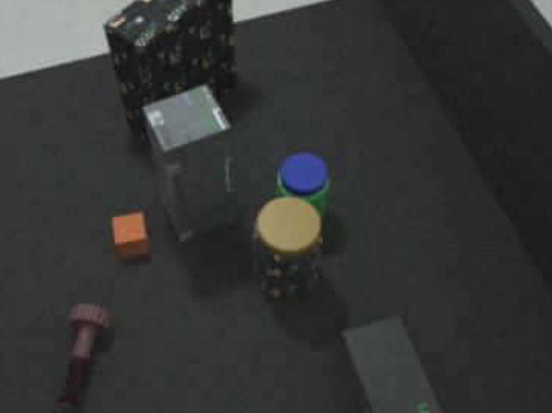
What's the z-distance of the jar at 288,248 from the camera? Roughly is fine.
Around 76 cm

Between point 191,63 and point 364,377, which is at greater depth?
Point 191,63

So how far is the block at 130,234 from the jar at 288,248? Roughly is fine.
Around 22 cm

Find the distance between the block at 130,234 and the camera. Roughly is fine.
Around 86 cm

